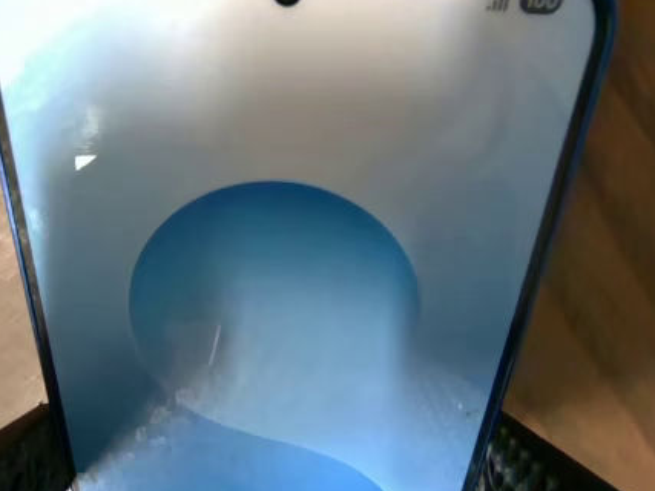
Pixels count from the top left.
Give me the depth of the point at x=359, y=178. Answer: Depth: 7 centimetres.
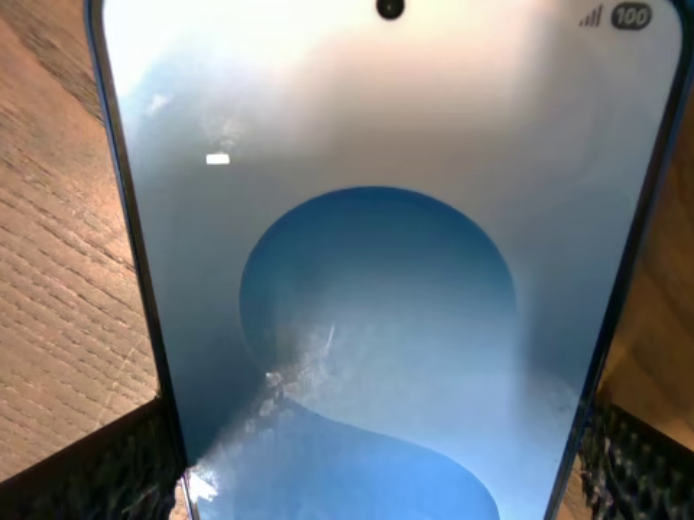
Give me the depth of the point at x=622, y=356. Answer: Depth: 9 centimetres.
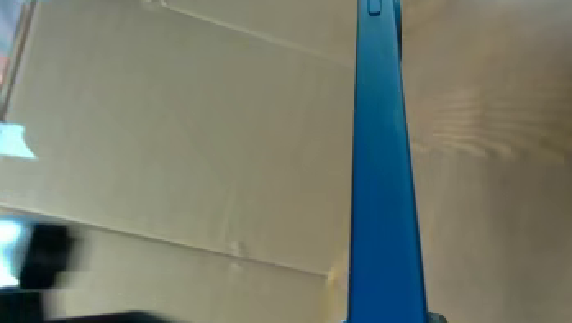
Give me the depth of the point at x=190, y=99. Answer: Depth: 93 centimetres.
